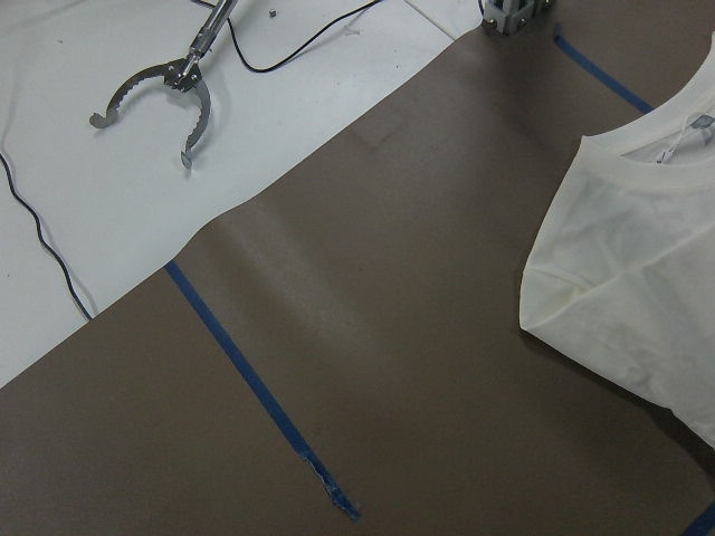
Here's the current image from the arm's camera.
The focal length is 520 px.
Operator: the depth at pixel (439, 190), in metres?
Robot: 0.440 metres.
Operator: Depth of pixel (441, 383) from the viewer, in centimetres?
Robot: 38.5 centimetres.
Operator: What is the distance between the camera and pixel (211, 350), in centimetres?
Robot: 41.5 centimetres.
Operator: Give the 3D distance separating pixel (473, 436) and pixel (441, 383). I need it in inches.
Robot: 1.7 inches.
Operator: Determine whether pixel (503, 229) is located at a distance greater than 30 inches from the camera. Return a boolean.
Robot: False
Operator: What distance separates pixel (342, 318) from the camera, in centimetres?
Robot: 41.1 centimetres.
